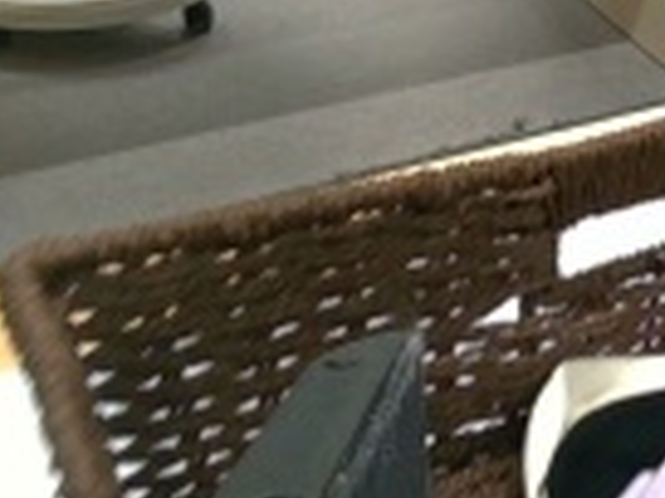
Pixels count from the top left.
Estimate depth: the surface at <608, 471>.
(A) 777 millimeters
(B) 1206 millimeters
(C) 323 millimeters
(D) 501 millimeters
(C) 323 millimeters
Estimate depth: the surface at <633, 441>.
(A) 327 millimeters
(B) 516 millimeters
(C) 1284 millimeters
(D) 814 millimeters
(A) 327 millimeters
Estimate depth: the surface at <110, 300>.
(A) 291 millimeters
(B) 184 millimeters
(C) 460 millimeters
(A) 291 millimeters
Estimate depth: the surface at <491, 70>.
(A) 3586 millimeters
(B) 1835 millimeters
(B) 1835 millimeters
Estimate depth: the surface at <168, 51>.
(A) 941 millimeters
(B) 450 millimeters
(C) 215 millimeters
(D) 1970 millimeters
(D) 1970 millimeters
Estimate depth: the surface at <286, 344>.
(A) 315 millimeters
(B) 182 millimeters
(A) 315 millimeters
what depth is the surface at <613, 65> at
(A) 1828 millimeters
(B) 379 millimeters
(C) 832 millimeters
(A) 1828 millimeters
